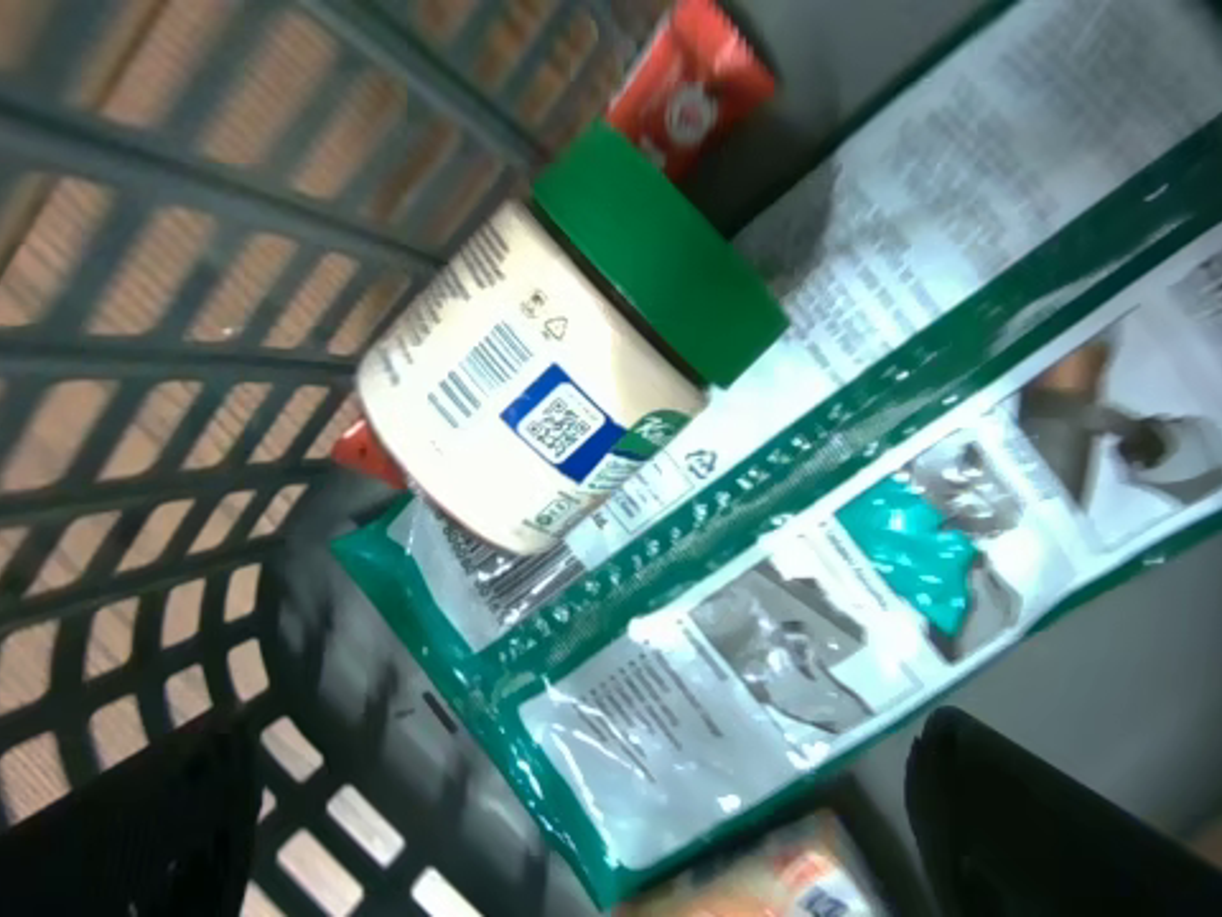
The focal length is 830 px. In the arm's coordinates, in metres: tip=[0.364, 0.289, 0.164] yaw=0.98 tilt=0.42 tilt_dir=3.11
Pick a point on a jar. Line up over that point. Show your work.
Jar: at (518, 383)
Going straight down, the gripper lands at: (688, 535)
Offset right in the picture ≈ -0.030 m
Offset up in the picture ≈ 0.040 m
Picture right, in the arm's axes = (cos(yaw), sin(yaw)) = (cos(0.98), sin(0.98)) = (0.557, 0.830)
Picture up, in the arm's axes = (-sin(yaw), cos(yaw)) = (-0.830, 0.557)
Move = offset right · picture right + offset up · picture up = -0.030 · (0.557, 0.830) + 0.040 · (-0.830, 0.557) = (-0.050, -0.003) m
Target = tip + move = (0.364, 0.289) + (-0.050, -0.003) = (0.314, 0.286) m
Distance to move = √((-0.050)² + (-0.003)²) = 0.050 m
Already lined up (within 0.02 m)? 0.050 ≥ 0.02, so no
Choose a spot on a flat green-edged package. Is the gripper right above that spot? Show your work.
Flat green-edged package: at (905, 533)
Going straight down, the gripper lands at: (688, 535)
Offset right in the picture ≈ 0.056 m
Offset up in the picture ≈ 0.003 m
Picture right, in the arm's axes = (cos(yaw), sin(yaw)) = (cos(0.98), sin(0.98)) = (0.557, 0.830)
Picture up, in the arm's axes = (-sin(yaw), cos(yaw)) = (-0.830, 0.557)
Move = offset right · picture right + offset up · picture up = 0.056 · (0.557, 0.830) + 0.003 · (-0.830, 0.557) = (0.029, 0.048) m
Target = tip + move = (0.364, 0.289) + (0.029, 0.048) = (0.393, 0.337) m
Distance to move = √(0.029² + 0.048²) = 0.056 m
Lined up (within 0.02 m)? 0.056 ≥ 0.02, so no
